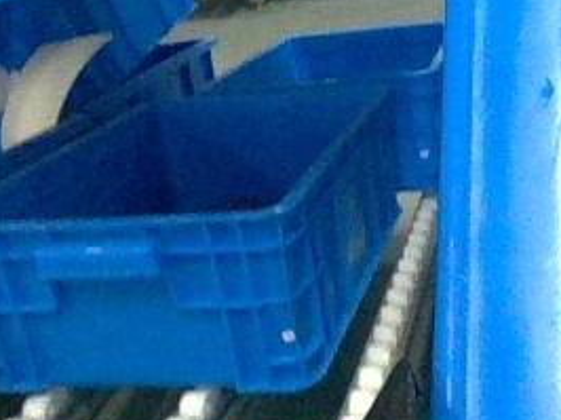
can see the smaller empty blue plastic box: YES
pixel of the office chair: office chair not visible
